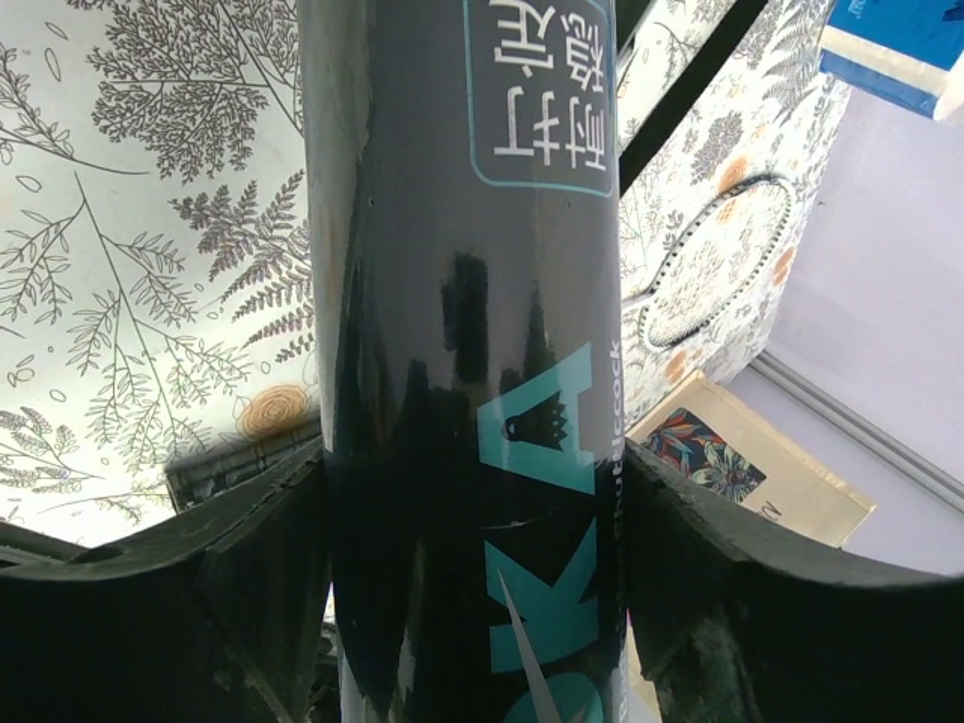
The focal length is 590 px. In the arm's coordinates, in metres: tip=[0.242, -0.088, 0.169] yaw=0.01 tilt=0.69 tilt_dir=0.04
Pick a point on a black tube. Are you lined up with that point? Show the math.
Black tube: pixel (467, 256)
Going straight down, the gripper lands at: (223, 181)
Error right in the image ≈ -0.005 m (measured in the arm's xy plane; from this camera angle, the point appears right of the landing spot)
Error up in the image ≈ 0.064 m (measured in the arm's xy plane; from this camera angle, the point appears below the landing spot)
Image right, in the arm's axes = (cos(yaw), sin(yaw)) = (cos(0.01), sin(0.01)) = (1.000, 0.010)
Image up, in the arm's axes = (-sin(yaw), cos(yaw)) = (-0.010, 1.000)
Move = error right * image right + error up * image up = -0.005 * (1.000, 0.010) + 0.064 * (-0.010, 1.000) = (-0.006, 0.064) m
Target = tip + move = (0.242, -0.088) + (-0.006, 0.064) = (0.236, -0.024) m
Length of the move = sqrt((-0.006)^2 + 0.064^2) = 0.064 m
Lined up (within 0.02 m)? 0.064 >= 0.02, so no
